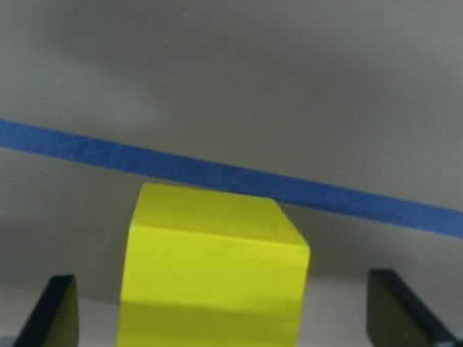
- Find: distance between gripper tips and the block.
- 4.1 cm.
